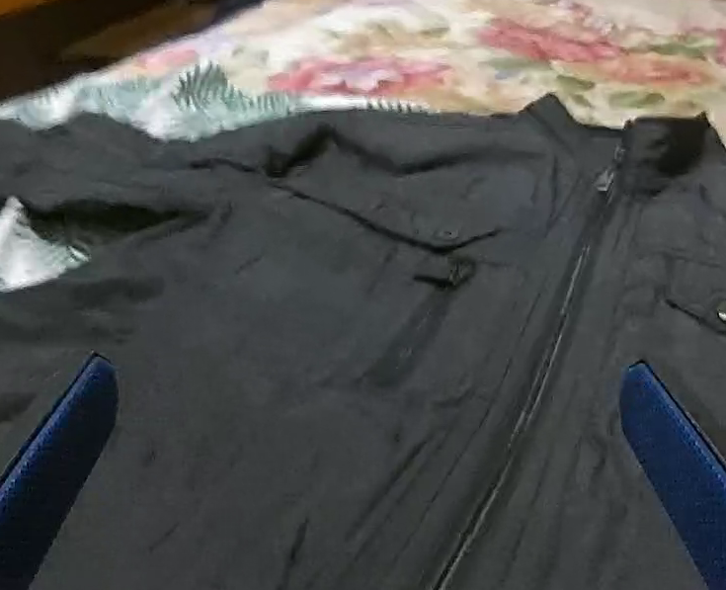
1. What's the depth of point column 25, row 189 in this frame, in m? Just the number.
0.393
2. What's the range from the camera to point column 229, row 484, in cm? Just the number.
21.4
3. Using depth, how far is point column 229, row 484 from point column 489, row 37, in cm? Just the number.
82.5
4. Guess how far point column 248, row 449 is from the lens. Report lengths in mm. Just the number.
229
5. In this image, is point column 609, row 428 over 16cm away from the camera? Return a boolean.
True
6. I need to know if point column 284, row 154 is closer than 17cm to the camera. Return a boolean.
False
